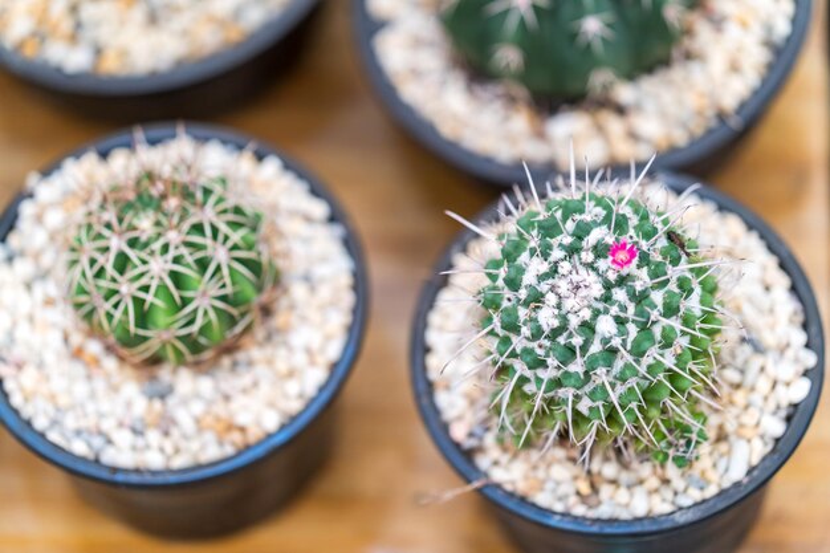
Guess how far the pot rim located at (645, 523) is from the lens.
about 0.46 m
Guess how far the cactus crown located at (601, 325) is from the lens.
about 0.43 m
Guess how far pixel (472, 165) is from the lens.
about 0.54 m
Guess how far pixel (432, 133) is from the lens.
about 0.54 m
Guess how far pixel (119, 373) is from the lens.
about 0.51 m
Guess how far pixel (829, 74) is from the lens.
about 0.59 m
